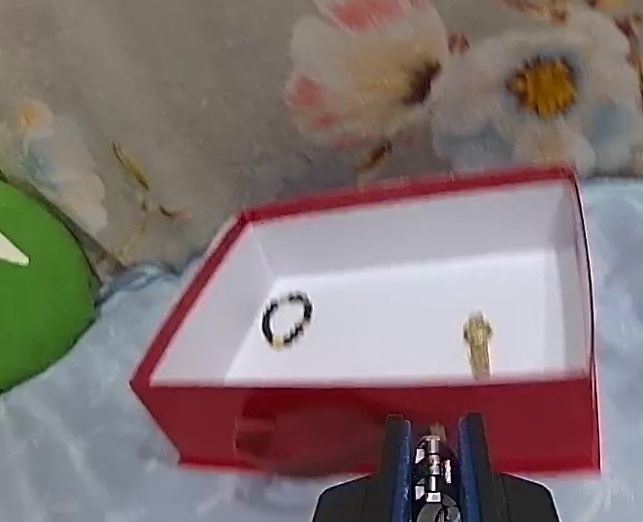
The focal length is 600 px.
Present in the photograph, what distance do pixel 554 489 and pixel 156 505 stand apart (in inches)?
11.66

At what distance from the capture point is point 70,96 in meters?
0.652

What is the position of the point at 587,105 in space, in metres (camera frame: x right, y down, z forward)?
(0.255, -0.157, 0.535)

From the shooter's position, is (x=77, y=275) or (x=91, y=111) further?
(x=77, y=275)

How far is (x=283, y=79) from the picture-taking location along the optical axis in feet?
1.958

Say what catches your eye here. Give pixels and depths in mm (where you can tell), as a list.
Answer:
- silver watch (435, 509)
- red box (584, 383): 301 mm

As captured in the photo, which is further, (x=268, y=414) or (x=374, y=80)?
(x=374, y=80)

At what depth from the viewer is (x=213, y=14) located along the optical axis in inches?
22.21

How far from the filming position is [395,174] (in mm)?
645

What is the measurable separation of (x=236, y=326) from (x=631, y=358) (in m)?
0.357

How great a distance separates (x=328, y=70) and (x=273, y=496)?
1.301ft

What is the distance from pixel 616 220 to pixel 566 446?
10.15 inches

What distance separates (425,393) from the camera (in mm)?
338

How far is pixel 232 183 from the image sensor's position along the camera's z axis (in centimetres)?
70.1

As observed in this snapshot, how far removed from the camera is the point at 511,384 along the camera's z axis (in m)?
0.315

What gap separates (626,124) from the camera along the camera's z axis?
1.779 ft

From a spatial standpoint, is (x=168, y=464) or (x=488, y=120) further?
(x=488, y=120)

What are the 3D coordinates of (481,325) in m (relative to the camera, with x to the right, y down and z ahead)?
(0.130, 0.053, 0.480)
